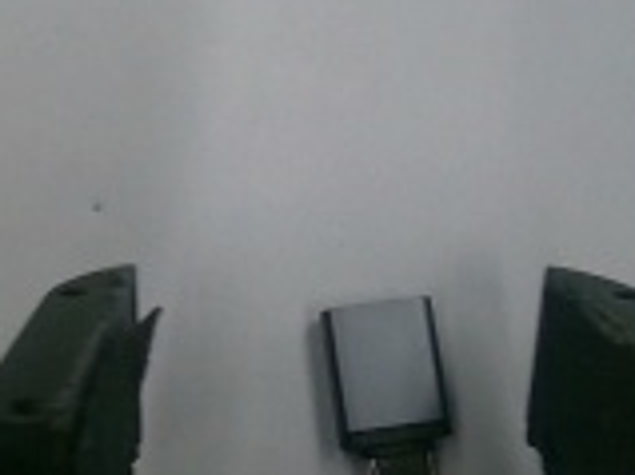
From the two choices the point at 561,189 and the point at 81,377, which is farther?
the point at 561,189

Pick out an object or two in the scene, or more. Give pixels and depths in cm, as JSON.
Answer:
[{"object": "small silver USB adapter", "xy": [389, 389], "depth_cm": 11.1}]

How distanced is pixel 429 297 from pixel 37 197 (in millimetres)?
57

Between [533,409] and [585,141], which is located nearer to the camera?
[533,409]

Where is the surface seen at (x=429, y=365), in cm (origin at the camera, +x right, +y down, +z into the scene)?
(1.4, 1.6, 11.2)

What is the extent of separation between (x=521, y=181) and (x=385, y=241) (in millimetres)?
22

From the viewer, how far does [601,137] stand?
0.13m

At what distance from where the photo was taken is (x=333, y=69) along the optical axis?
0.13 m

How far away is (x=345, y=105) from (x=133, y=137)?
0.101 ft

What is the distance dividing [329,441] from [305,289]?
21 mm

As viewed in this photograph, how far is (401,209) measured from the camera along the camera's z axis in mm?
124

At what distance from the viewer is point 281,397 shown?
117mm

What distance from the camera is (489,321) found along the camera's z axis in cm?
12.1

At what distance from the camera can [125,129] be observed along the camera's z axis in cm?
12.5

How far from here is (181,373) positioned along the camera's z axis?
0.12 m

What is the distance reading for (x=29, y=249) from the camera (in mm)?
120

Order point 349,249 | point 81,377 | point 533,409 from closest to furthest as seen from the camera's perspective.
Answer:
point 81,377 → point 533,409 → point 349,249

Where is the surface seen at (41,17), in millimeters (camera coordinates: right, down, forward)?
(-41, -33, 128)
